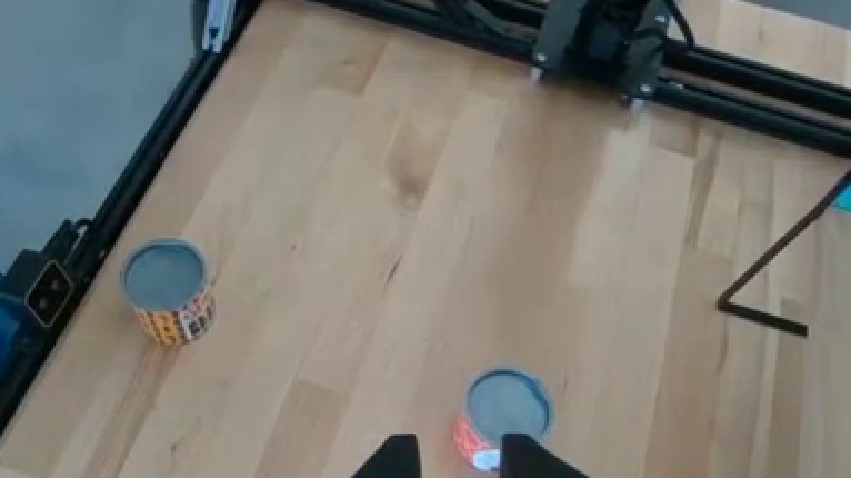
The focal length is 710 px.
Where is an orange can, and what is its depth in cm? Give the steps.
Position in the image: (165, 272)
Endpoints: (148, 243), (194, 336)
Apparent size = sqrt((194 - 148)**2 + (336 - 243)**2) = 104 px
Physical size ~ 8.1 cm
Distance = focal length * physical size / apparent size = 710 * 8.1 / 104 = 55.3 cm
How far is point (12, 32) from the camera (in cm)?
191.2
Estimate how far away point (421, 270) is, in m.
0.63
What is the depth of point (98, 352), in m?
0.57
